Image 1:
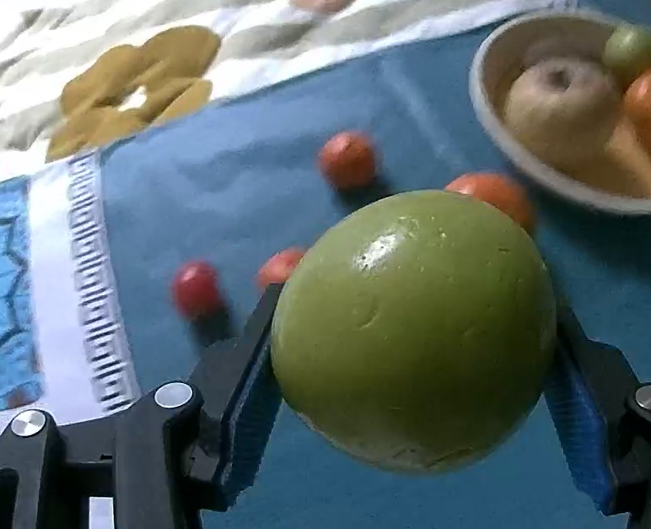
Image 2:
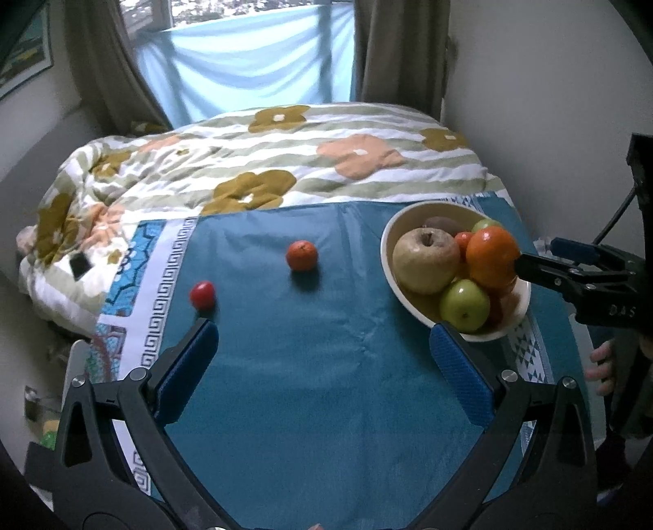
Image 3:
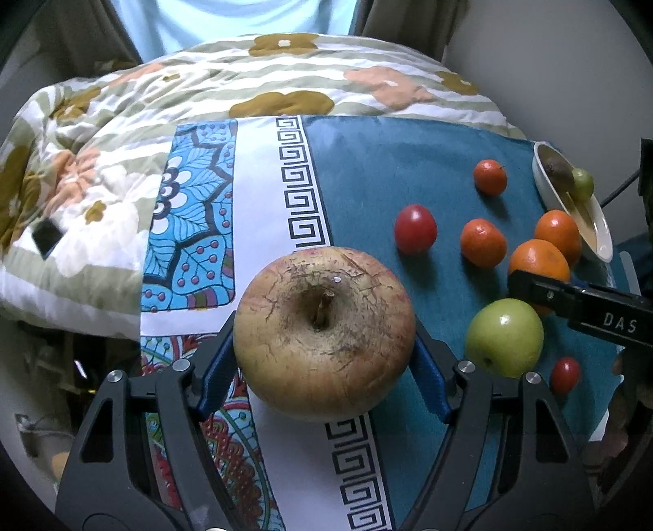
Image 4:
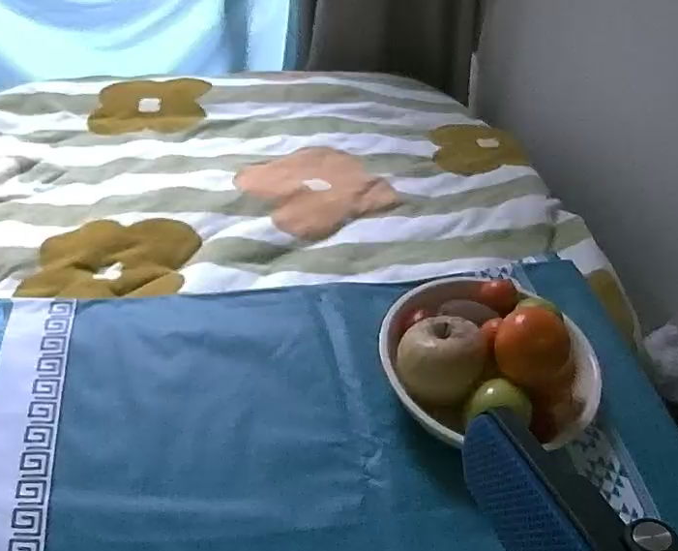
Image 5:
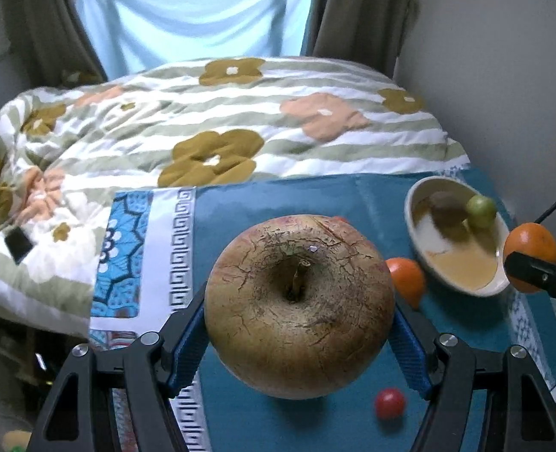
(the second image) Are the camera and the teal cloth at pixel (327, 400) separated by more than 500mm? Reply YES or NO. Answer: NO
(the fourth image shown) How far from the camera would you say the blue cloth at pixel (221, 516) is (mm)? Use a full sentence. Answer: The distance between the camera and the blue cloth at pixel (221, 516) comes out to 379mm.
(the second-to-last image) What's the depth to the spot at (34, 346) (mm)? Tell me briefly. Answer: The camera is separated from the spot at (34, 346) by 466mm.
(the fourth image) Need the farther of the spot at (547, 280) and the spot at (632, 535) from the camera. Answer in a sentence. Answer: Measured from the camera, the farther of the spot at (547, 280) and the spot at (632, 535) is the spot at (547, 280).
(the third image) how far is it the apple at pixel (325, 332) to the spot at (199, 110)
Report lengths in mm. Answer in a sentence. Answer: Between the apple at pixel (325, 332) and the spot at (199, 110), the distance is 664mm.
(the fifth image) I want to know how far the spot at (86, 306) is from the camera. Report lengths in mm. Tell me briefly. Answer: From the lens, the spot at (86, 306) is about 420mm away.
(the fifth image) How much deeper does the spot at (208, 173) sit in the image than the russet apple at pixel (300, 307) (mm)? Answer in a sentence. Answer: Along the optical axis, the spot at (208, 173) lies beyond the russet apple at pixel (300, 307) by 559mm.
